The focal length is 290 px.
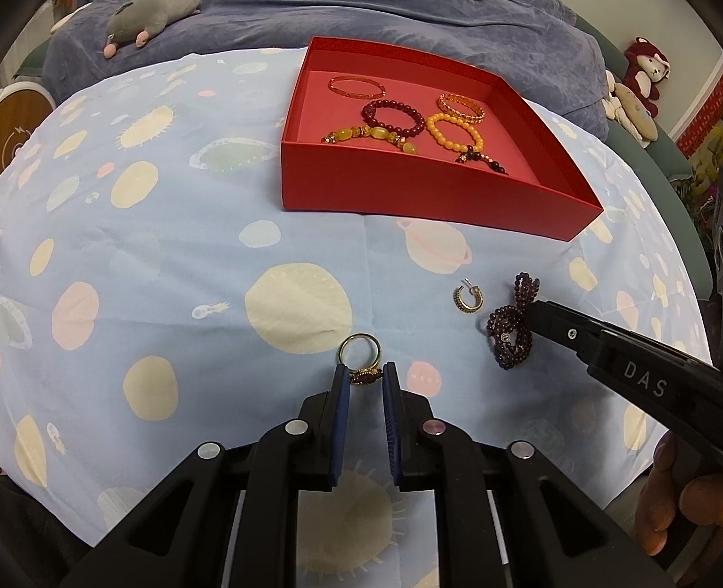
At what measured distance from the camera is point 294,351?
13.3 cm

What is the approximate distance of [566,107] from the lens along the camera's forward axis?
72.1 cm

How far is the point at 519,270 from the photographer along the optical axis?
0.182 metres

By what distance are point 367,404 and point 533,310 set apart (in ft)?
0.346

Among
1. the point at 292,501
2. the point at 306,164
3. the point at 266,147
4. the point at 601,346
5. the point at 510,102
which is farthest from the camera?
the point at 510,102

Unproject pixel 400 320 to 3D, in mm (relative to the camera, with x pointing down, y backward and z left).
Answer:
(14, -150, -20)

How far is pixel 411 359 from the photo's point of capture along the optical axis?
0.141 metres

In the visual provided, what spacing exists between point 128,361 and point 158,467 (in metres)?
0.056

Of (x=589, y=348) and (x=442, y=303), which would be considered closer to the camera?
(x=589, y=348)

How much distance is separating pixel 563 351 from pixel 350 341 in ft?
0.478

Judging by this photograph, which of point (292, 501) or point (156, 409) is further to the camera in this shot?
point (156, 409)

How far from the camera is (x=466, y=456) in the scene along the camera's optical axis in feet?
0.208

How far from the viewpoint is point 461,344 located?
15.0 centimetres

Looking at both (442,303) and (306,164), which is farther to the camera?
(442,303)

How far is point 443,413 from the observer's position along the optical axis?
0.433 ft

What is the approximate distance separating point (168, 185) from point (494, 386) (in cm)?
24.5

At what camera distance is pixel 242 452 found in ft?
0.237

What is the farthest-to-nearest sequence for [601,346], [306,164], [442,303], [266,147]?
1. [266,147]
2. [442,303]
3. [306,164]
4. [601,346]

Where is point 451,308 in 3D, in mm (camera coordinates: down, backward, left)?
(8, -159, -51)

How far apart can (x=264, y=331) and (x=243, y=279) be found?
0.103ft

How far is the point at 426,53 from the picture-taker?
24.8 centimetres

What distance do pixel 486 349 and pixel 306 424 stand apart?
0.114 m

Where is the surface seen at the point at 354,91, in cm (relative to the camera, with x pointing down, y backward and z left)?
(-21.3, -25.2, 0.8)
